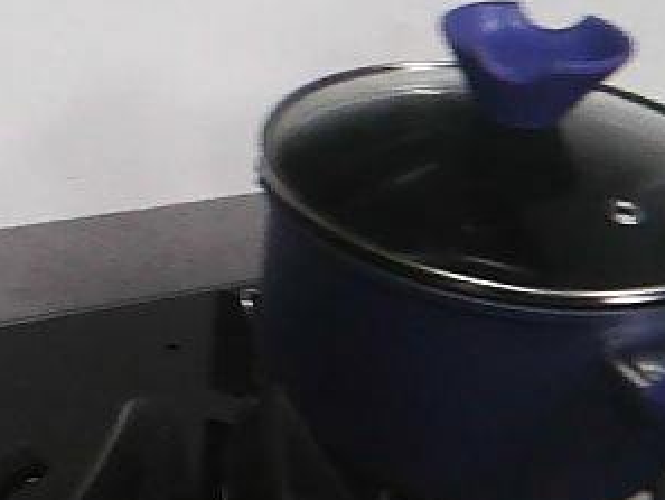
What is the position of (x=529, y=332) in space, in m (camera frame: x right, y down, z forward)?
(0.054, 0.023, 0.317)

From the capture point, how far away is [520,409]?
33.3 cm

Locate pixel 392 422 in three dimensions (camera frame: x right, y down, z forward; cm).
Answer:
(1.8, 5.2, 34.7)

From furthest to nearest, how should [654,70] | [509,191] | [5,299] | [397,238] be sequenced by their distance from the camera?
[654,70]
[5,299]
[509,191]
[397,238]

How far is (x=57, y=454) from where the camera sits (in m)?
0.452

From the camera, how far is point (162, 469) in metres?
0.103

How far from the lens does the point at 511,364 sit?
0.324 metres

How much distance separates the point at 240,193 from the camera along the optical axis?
0.659 m

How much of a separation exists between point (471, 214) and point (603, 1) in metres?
0.413

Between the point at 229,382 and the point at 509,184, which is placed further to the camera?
the point at 229,382

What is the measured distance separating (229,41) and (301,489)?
20.92 inches

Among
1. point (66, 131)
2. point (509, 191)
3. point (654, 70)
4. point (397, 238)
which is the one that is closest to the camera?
point (397, 238)

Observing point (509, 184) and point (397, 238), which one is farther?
point (509, 184)

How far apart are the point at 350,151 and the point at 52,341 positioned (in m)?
0.207

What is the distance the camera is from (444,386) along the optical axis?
332 millimetres

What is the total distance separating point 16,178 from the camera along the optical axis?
0.588m

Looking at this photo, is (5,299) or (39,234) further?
(39,234)

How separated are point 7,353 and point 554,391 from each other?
273mm

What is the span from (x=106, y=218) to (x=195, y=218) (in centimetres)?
5.1

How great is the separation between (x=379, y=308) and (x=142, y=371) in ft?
0.668

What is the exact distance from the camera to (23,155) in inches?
22.94

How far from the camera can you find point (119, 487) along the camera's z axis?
96mm

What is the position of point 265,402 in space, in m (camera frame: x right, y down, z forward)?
(-0.007, 0.015, 0.111)
